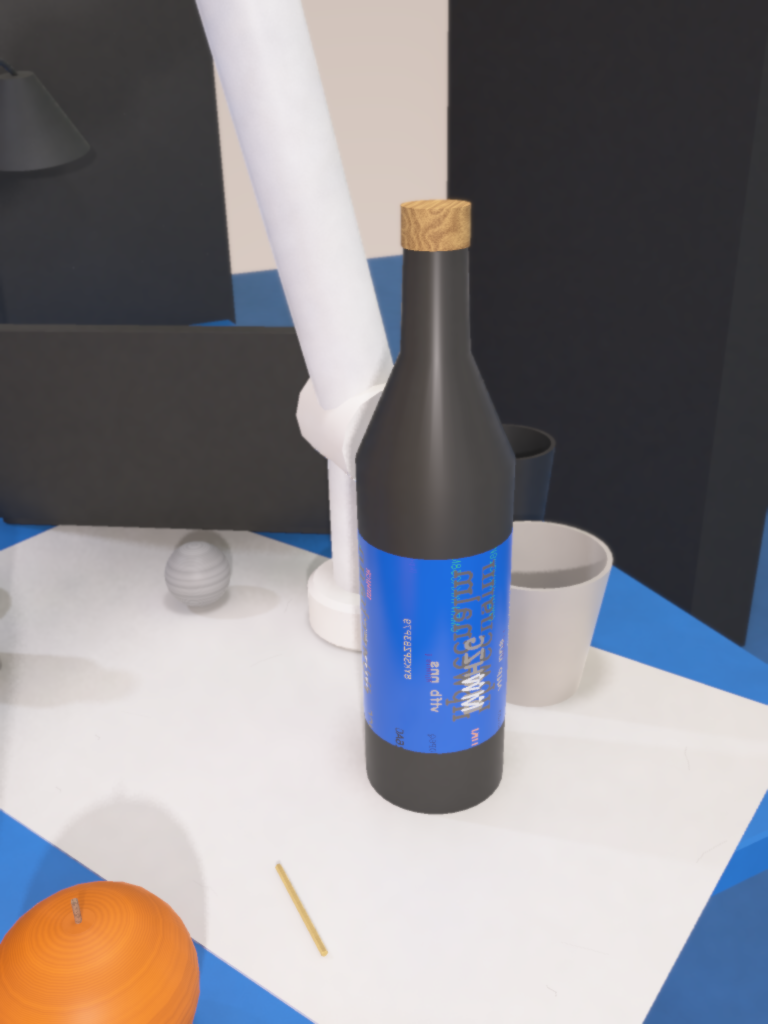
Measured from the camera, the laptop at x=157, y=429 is 736 mm away.
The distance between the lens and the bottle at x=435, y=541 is 436 mm.
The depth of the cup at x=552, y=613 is 544 mm.
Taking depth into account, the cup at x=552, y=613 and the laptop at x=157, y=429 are 351 mm apart.
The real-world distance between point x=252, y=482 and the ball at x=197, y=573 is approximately 119 mm.
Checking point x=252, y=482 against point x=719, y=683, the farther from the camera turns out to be point x=252, y=482.
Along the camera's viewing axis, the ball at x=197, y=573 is 674 mm out.
